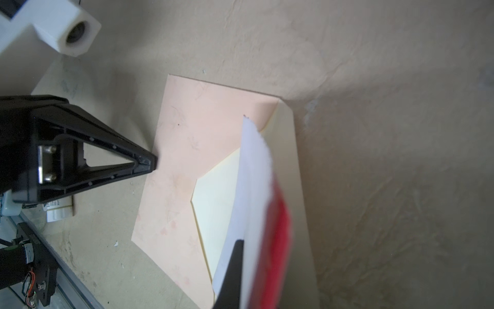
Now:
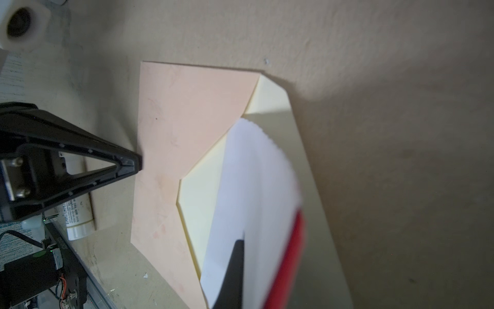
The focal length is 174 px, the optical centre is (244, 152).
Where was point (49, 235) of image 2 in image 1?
[21, 233]
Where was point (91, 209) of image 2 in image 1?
[72, 196]
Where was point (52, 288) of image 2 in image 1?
[18, 285]
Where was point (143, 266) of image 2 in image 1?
[114, 235]
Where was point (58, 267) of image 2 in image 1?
[28, 261]
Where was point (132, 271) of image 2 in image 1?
[104, 243]
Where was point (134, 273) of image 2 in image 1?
[106, 245]
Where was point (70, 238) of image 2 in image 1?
[49, 220]
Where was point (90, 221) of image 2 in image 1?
[70, 206]
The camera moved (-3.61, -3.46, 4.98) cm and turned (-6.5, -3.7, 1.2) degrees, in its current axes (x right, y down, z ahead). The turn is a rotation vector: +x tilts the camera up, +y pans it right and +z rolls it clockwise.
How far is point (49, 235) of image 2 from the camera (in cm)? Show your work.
Same point in image 1: (21, 233)
Lens distortion: small, but non-square pixels can throw off triangulation
Estimated depth ~ 34.8 cm
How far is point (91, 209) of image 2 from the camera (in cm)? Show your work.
Same point in image 1: (72, 196)
Lens distortion: small
With the camera's turn undone = (72, 196) rotated by (6.5, 3.7, -1.2) degrees = (97, 177)
Shift in y = 177 - 209 = -32 px
Pixels from centre = 177 - 152 = 25 px
Depth = (focal length * move down - pixels from centre * move ahead) / shift = (174 * (-3.46) - 25 * 4.98) / (-32) = (-602.04 - 124.5) / (-32) = -726.54 / (-32) = 22.7 cm
